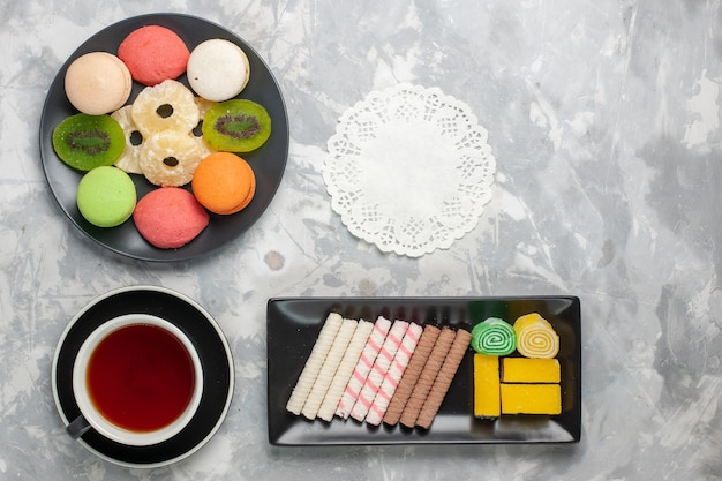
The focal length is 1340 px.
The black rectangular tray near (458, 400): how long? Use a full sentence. The longest visible dimension of the black rectangular tray near (458, 400) is 261 millimeters.
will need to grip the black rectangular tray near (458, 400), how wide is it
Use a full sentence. The span of the black rectangular tray near (458, 400) from edge to edge is 120 millimeters.
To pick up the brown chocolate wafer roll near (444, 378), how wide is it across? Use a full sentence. A grasp on the brown chocolate wafer roll near (444, 378) requires a jaw opening of about 12 millimeters.
